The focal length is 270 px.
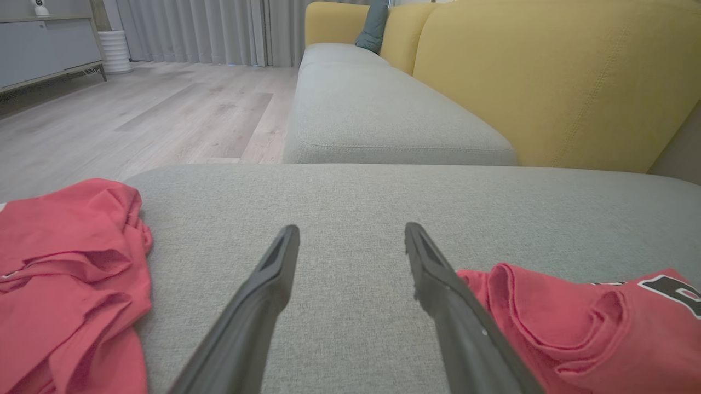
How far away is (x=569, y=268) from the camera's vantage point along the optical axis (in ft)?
0.790

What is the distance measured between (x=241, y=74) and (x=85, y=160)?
6.847ft

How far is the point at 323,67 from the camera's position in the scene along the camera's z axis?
1.215 metres

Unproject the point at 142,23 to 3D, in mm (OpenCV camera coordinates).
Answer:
(-2353, -2110, 2890)

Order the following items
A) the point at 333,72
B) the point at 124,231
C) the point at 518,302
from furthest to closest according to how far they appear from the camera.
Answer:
the point at 333,72
the point at 124,231
the point at 518,302

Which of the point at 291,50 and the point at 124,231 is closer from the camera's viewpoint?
the point at 124,231

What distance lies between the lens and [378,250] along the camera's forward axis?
9.78 inches

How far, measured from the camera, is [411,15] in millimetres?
1528

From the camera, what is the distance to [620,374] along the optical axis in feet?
0.396

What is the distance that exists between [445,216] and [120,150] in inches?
58.56

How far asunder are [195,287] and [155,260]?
0.055 metres

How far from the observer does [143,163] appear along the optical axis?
110.5 cm

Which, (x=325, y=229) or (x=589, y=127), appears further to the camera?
(x=589, y=127)

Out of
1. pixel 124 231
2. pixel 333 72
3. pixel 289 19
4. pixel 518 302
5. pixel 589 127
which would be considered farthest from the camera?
pixel 289 19

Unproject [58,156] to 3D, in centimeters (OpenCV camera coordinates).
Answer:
(-129.0, -23.4, 111.6)

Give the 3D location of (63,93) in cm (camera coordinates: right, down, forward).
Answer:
(-213.9, -86.2, 187.2)

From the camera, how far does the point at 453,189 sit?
1.164 feet

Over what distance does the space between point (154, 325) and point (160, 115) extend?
1876 millimetres

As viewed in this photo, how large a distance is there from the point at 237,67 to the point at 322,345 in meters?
3.634

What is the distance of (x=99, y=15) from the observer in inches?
88.66

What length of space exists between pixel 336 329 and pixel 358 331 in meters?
0.015

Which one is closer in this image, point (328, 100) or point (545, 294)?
point (545, 294)

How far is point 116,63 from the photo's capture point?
94.74 inches
